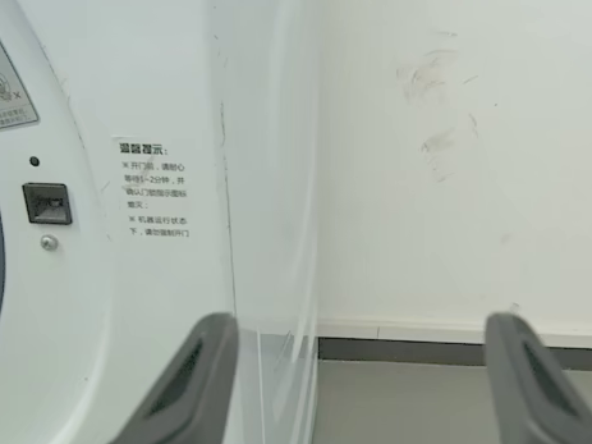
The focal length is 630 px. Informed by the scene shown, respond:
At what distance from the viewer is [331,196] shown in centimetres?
95.3

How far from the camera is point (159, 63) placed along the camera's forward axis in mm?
295

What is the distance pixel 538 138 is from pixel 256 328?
0.640m

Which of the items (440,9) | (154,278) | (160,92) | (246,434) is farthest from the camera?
(440,9)

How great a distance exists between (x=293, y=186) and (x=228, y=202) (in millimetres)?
250

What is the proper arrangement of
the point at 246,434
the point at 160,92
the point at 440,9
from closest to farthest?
the point at 160,92, the point at 246,434, the point at 440,9

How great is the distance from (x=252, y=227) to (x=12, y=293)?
0.468ft

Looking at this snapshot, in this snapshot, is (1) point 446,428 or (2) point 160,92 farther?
(1) point 446,428

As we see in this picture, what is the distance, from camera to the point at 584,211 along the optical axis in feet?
2.947

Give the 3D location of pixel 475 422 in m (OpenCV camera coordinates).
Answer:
(0.261, 0.291, 0.875)

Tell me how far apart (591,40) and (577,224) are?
0.836 feet

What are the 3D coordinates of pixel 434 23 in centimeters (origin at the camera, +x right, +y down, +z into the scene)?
(18.4, -26.1, 85.8)

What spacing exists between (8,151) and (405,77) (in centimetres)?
64.0

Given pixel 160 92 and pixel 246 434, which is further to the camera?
pixel 246 434

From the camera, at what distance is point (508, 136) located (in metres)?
0.885

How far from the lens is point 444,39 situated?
2.827 ft

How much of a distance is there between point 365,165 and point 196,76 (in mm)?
656

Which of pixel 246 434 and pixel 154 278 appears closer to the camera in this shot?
pixel 154 278

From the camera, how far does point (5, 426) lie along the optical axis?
0.414 metres

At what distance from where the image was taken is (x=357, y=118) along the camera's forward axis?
0.915 meters

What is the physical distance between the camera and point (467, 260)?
3.124 ft

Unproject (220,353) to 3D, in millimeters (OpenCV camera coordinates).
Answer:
(-12, 21, 100)

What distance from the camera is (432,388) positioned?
0.960 meters
